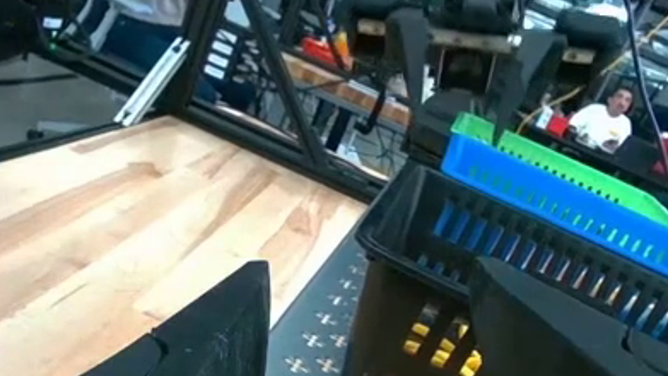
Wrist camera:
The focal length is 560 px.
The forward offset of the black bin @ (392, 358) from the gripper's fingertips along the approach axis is 2.4 centimeters.
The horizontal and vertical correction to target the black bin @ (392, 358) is 0.5 centimeters right and 3.3 centimeters down.
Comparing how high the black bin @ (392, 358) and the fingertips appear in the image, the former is lower.
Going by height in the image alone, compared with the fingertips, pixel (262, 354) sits lower.
